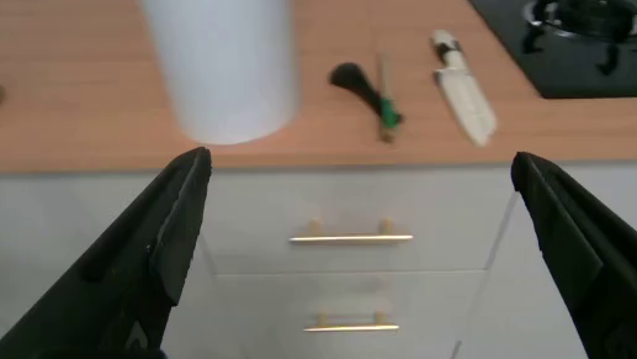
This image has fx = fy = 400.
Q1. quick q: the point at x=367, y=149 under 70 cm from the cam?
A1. yes

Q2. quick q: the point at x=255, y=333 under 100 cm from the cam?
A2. yes

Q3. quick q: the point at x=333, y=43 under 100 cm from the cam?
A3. yes

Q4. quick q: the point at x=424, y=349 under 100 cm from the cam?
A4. yes

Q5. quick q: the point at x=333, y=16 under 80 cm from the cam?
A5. yes

